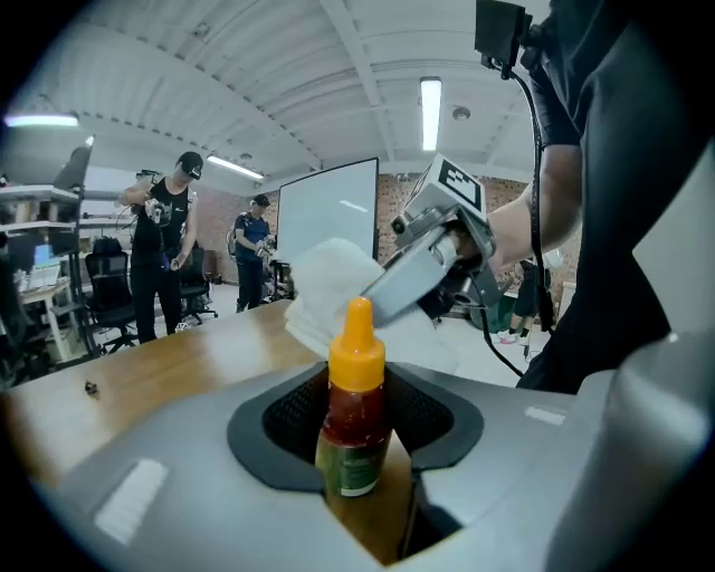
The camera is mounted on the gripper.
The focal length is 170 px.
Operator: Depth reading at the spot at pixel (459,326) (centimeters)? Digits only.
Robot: 228
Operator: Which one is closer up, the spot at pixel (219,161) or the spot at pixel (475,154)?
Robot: spot at pixel (219,161)
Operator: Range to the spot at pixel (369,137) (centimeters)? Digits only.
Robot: 227
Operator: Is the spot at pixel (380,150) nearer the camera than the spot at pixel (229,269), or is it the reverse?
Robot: spot at pixel (380,150)
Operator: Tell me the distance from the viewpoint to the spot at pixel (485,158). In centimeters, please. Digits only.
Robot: 212
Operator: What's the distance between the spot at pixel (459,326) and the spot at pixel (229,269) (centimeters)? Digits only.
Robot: 544
